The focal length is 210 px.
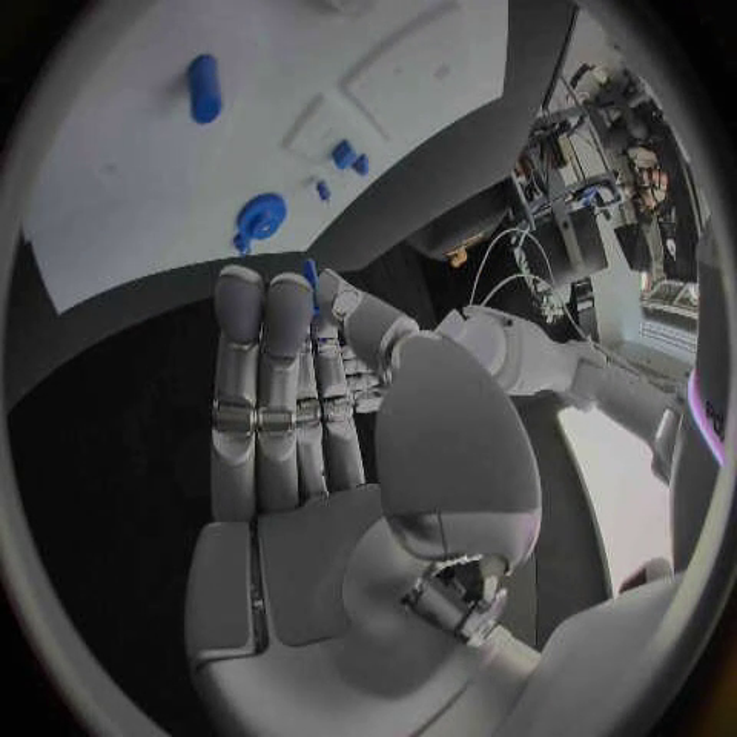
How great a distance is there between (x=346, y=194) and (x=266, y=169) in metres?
0.15

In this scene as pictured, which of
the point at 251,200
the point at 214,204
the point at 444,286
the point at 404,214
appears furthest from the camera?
the point at 444,286

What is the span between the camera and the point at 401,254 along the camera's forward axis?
1968 millimetres

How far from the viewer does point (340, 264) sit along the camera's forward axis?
1.943 feet

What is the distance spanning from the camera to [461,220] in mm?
1088

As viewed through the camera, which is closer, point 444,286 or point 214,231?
point 214,231

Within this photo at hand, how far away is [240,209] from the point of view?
7.03 inches

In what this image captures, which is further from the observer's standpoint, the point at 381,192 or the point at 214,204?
the point at 381,192

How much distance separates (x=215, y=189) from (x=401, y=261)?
6.577ft

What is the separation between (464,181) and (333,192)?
0.36 m

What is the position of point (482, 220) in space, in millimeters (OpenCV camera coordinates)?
(754, -741, 1045)

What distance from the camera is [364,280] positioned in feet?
4.22

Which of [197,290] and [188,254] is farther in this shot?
[197,290]

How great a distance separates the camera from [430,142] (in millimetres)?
222

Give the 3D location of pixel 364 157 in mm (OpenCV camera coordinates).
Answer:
(2, -196, 194)

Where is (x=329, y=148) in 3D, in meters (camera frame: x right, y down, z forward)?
(-0.035, -0.182, 0.166)

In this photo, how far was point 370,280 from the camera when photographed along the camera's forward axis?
1.36 metres

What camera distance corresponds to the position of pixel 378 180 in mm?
276

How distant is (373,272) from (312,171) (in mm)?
1283

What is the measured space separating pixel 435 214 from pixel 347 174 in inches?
17.57

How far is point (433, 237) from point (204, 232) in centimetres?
133.7

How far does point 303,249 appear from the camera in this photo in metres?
0.36

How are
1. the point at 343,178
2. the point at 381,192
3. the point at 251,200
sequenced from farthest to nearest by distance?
the point at 381,192 > the point at 343,178 > the point at 251,200
